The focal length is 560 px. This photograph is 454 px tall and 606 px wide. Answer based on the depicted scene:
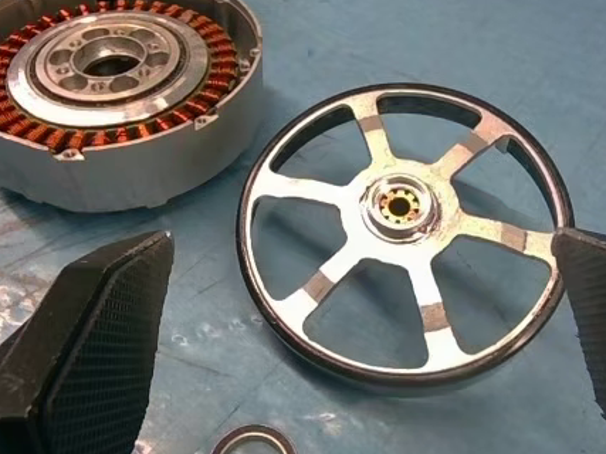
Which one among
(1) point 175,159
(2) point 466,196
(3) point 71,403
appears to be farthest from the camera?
(2) point 466,196

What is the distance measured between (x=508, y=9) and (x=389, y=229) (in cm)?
18.6

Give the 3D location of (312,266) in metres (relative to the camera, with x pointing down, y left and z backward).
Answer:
(0.011, -0.003, -0.167)

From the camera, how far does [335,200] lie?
148 mm

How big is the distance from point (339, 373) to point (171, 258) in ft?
0.175

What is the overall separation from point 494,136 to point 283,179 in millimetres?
60

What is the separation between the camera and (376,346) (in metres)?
0.154

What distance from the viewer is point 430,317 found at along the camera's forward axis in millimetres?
134

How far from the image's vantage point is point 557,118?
0.220m

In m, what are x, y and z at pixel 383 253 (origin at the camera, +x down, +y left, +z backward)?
(0.006, -0.020, -0.140)

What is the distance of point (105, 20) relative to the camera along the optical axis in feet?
0.621

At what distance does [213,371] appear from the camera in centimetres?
14.7

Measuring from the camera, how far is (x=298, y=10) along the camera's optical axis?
25.4 cm

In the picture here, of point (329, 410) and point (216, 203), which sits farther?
point (216, 203)

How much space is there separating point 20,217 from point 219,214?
0.061m

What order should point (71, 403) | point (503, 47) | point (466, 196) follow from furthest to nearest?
point (503, 47) > point (466, 196) > point (71, 403)

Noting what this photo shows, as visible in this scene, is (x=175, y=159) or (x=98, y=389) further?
(x=175, y=159)

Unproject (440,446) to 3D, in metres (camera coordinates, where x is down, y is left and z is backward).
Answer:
(0.053, -0.033, -0.140)

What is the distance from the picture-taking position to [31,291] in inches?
6.16

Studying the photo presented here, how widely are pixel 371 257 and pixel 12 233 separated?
0.108m

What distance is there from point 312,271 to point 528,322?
61mm

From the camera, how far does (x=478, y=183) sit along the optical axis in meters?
0.193

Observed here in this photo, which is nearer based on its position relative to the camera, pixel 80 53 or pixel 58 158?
pixel 58 158
